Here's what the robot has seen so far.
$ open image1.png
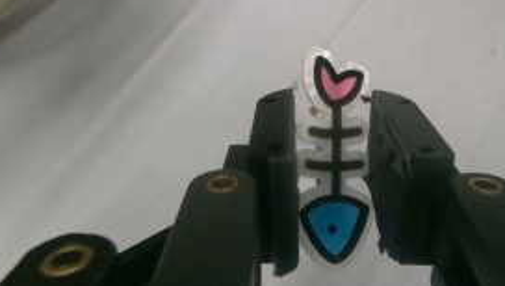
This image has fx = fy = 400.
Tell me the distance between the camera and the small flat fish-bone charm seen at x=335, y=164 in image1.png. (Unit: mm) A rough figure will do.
96 mm
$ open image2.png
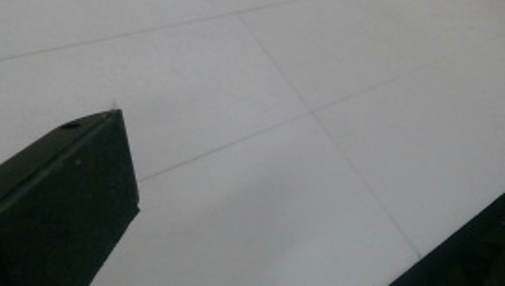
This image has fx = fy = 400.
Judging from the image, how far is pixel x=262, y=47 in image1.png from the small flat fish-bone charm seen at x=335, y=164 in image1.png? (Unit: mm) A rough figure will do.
126 mm
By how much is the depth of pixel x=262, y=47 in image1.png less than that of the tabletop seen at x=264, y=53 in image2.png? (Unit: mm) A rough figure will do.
62 mm
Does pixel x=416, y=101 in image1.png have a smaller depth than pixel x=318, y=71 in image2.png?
yes
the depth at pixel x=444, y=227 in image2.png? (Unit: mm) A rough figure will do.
222 mm
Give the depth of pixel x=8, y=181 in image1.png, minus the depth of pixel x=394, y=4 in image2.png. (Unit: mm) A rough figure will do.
-151 mm
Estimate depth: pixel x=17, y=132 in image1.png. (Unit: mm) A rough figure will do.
197 mm
